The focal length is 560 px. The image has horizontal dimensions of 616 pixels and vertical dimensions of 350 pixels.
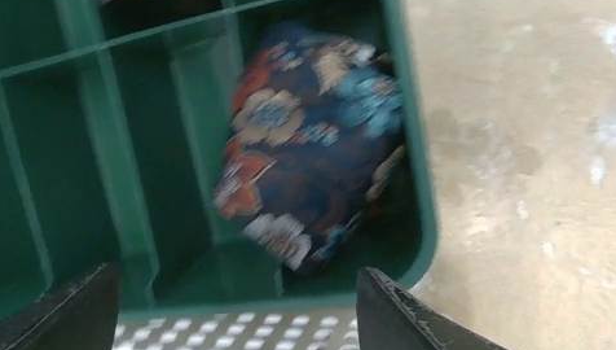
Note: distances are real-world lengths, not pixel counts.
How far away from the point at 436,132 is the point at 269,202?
0.117 meters

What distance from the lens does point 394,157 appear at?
20.6 cm

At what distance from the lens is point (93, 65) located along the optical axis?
0.929 ft

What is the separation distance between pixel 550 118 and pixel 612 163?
3.4cm

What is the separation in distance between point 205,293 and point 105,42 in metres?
0.116

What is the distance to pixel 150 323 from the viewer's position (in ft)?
0.823

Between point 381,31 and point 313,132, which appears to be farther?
point 381,31

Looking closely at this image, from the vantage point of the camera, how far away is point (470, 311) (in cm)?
29.1

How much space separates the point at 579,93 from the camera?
0.262 m

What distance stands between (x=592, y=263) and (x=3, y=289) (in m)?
0.305

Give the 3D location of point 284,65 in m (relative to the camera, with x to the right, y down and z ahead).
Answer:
(-0.009, -0.040, 0.207)

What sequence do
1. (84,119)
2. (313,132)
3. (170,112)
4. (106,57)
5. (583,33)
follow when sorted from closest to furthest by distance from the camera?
(313,132)
(106,57)
(583,33)
(170,112)
(84,119)

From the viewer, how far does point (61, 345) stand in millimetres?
101

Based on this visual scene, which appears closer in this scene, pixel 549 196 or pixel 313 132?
pixel 313 132

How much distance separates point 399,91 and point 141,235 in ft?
0.624

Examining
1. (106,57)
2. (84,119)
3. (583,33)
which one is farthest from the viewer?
(84,119)

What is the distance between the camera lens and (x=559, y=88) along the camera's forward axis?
26.3 cm

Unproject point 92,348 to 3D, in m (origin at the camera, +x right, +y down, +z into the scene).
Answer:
(-0.048, 0.038, 0.119)

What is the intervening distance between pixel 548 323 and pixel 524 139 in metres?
0.093

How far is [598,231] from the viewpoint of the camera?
27.1 cm

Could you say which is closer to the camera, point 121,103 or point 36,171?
point 121,103

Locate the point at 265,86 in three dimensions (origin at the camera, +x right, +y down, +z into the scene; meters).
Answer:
(-0.016, -0.032, 0.206)

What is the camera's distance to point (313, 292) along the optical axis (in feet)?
0.719
